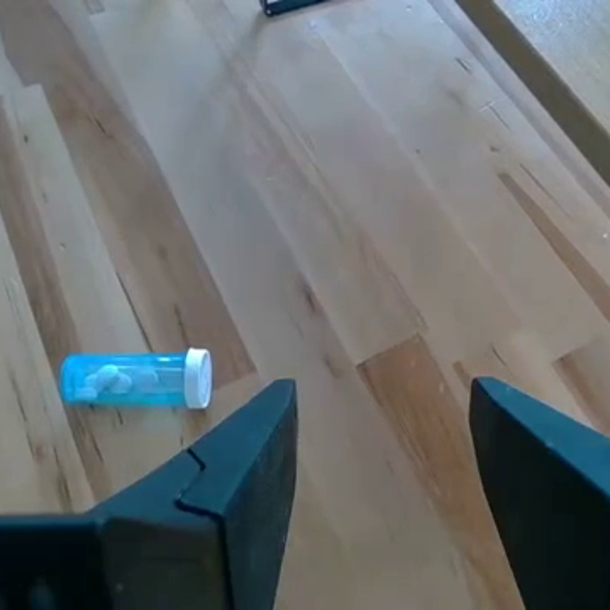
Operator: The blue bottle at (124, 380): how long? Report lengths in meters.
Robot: 0.066 m
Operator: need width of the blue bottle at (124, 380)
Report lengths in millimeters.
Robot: 23 mm
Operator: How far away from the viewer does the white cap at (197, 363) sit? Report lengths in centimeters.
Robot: 24.4 cm
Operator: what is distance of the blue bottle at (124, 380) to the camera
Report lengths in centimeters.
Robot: 24.5 cm
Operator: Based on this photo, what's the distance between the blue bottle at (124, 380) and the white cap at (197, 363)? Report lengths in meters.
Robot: 0.034 m
